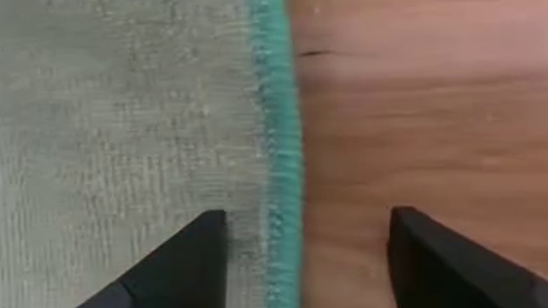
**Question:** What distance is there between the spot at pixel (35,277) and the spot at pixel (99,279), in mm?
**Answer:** 19 millimeters

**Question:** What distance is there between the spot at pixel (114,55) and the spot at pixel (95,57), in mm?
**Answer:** 5 millimeters

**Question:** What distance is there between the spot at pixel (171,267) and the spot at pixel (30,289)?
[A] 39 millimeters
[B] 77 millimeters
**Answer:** B

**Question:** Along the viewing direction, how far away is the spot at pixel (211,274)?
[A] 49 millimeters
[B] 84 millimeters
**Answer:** B

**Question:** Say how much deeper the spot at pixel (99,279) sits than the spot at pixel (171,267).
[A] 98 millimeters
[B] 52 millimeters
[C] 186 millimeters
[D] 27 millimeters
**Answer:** B

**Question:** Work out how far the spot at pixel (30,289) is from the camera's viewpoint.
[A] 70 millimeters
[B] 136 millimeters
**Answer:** B

